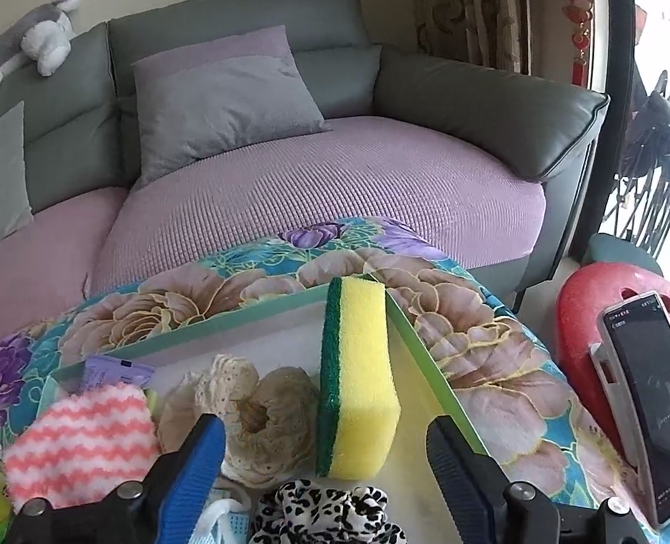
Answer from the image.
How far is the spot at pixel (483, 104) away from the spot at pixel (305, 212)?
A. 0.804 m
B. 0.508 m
B. 0.508 m
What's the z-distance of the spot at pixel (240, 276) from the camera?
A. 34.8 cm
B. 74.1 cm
A. 34.8 cm
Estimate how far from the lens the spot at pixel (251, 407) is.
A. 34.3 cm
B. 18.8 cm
B. 18.8 cm
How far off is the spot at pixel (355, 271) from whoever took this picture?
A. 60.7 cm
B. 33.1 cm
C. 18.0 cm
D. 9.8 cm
B. 33.1 cm
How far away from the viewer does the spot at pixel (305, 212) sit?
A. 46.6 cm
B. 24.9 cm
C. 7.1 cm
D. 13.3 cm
A. 46.6 cm
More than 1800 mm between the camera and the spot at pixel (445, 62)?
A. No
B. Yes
A. No
